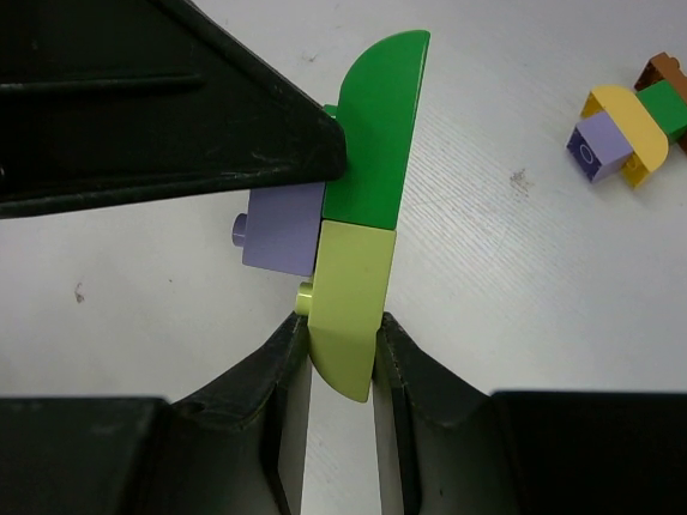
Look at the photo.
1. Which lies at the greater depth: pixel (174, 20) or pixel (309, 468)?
pixel (309, 468)
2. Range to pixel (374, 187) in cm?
11.6 cm
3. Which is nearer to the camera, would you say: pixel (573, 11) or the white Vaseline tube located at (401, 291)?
white Vaseline tube not visible
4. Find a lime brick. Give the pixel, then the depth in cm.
(351, 311), 12.4 cm
